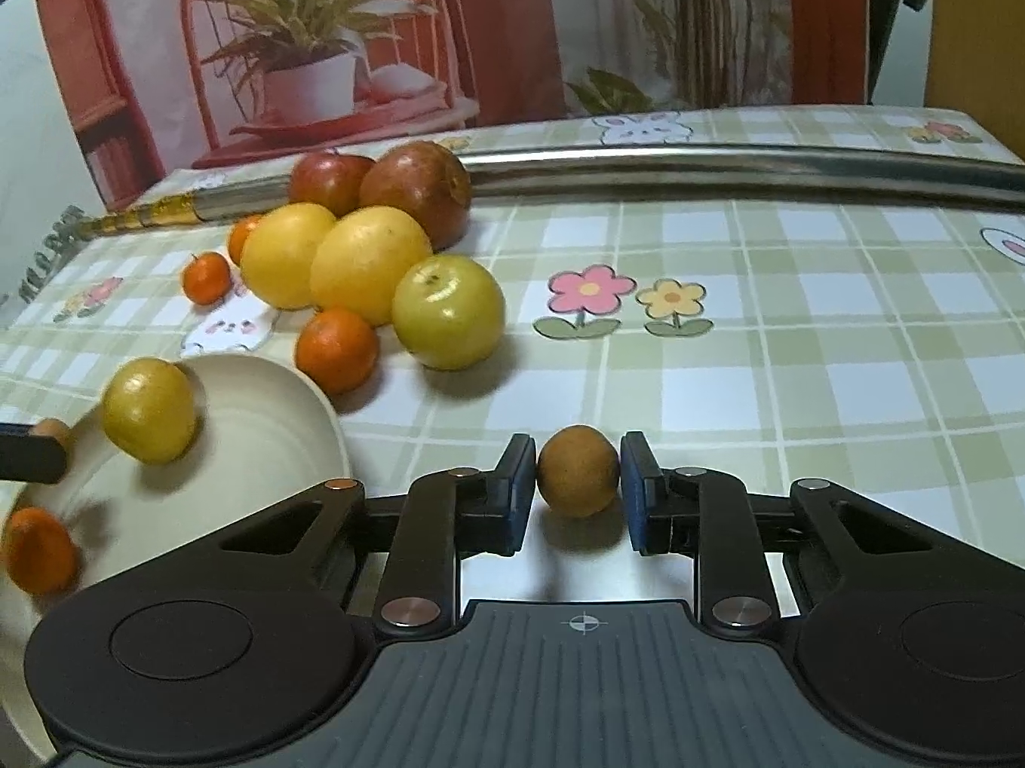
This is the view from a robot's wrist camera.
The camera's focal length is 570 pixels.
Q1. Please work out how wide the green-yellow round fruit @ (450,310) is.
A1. 4.5 cm

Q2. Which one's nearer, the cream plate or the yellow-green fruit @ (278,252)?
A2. The cream plate

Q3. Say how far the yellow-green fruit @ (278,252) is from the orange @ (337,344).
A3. 8.1 cm

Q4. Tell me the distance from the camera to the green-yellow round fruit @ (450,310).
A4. 21.3 cm

